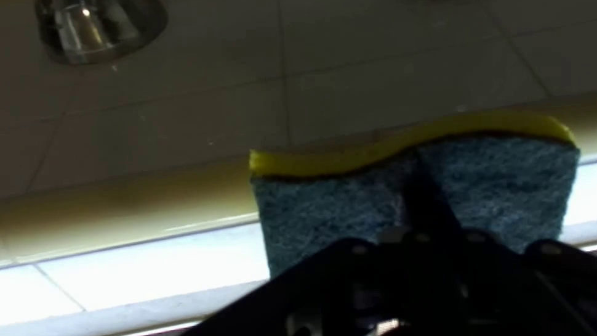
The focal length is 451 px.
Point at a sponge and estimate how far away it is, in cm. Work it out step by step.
Position in the image: (321, 213)
Opposite edges: (258, 207), (576, 172)
Size in the image = √((576 - 258)² + (207 - 172)²) = 320 px
Real size ≈ 11.3 cm
Distance = focal length × real size / size in the image = 451 × 11.3 / 320 = 15.9 cm
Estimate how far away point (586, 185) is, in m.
0.195
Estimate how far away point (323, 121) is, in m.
0.191
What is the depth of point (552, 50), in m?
0.205
